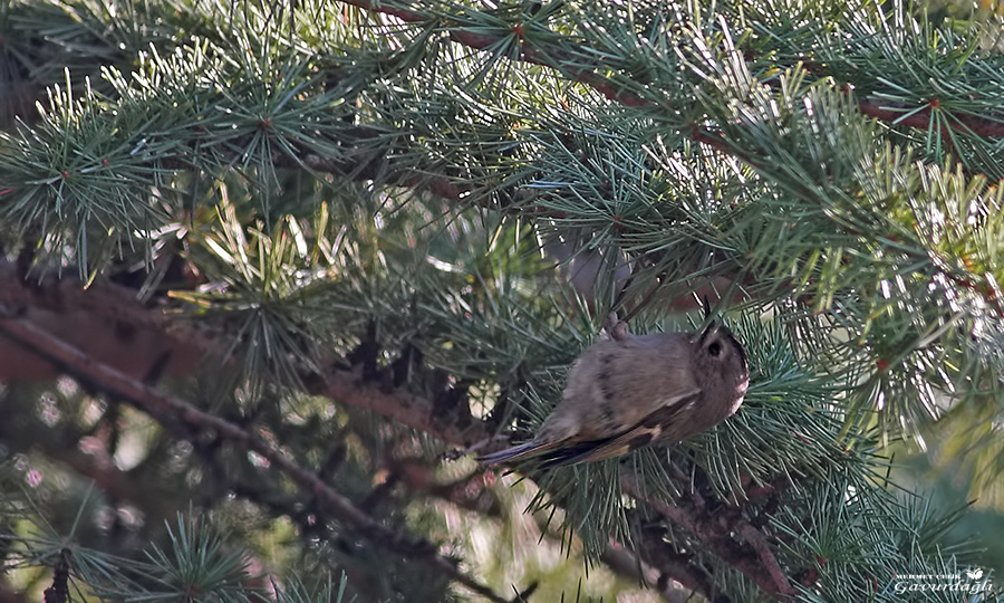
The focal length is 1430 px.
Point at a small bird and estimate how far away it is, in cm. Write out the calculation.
Pixel: (639, 394)
Edge pixels: (479, 459), (744, 352)
Size in the image = sqrt((744 - 479)^2 + (459 - 352)^2) = 286 px
True size ≈ 8.5 cm
Distance = focal length * true size / size in the image = 1430 * 8.5 / 286 = 42.5 cm
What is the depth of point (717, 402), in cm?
39.8
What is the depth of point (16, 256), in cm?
47.4
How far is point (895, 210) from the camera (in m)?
0.294
